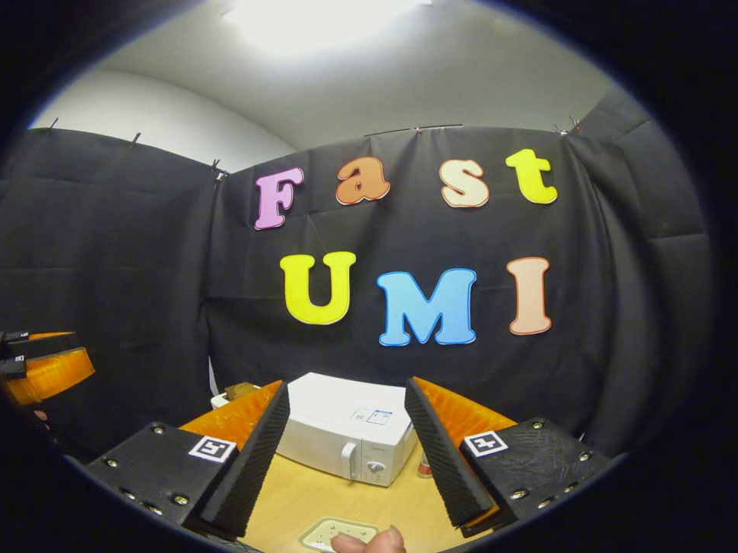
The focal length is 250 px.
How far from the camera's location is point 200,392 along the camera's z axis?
896mm

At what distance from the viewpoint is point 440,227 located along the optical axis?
2.662 ft

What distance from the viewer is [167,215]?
97.4cm

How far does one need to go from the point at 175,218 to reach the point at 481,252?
1493mm

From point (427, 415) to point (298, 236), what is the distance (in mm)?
984

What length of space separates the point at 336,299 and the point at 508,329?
614 mm

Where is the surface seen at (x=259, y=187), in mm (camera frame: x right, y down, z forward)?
(-561, -536, 1121)

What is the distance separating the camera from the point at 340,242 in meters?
0.924

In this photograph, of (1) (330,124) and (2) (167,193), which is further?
(1) (330,124)

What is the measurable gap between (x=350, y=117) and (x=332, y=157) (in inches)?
84.81

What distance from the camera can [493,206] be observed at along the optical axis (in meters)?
0.766

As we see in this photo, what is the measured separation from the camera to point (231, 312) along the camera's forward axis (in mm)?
1034

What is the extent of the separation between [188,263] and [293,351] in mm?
830

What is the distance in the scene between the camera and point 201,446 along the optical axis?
2.05 inches

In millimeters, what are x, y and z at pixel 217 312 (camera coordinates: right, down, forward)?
(-758, 207, 1053)

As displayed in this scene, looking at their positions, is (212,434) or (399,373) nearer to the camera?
(212,434)

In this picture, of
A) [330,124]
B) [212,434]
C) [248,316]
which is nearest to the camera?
[212,434]

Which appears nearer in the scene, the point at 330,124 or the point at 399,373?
the point at 399,373

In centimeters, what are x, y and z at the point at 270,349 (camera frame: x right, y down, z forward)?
(-41.1, 34.9, 93.4)

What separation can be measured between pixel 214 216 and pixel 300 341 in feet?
3.279

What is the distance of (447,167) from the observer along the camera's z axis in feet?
2.756

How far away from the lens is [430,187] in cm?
84.8

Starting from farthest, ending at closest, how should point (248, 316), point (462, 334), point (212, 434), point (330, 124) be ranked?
1. point (330, 124)
2. point (248, 316)
3. point (462, 334)
4. point (212, 434)
